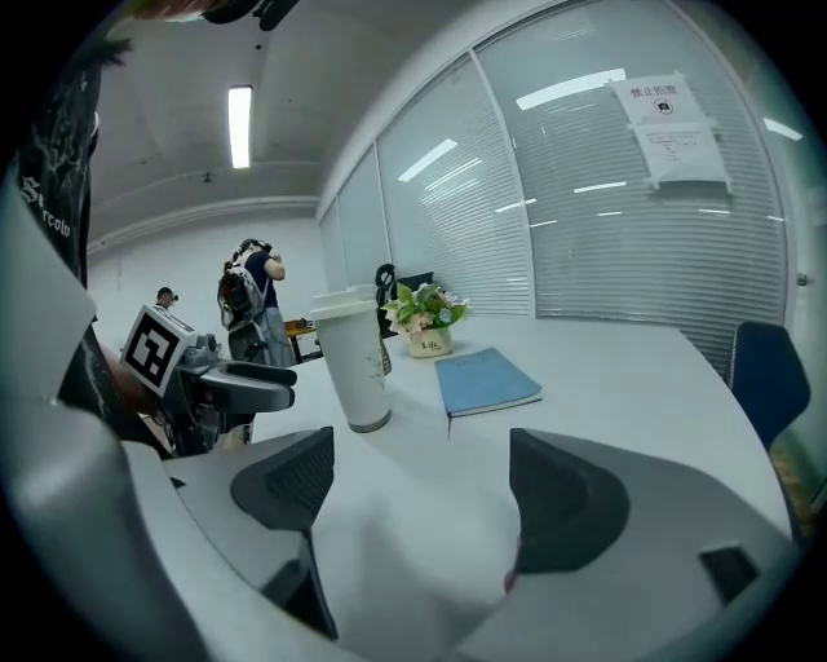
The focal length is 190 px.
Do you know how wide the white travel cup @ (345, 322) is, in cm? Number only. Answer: 7
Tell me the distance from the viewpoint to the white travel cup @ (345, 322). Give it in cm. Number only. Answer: 22
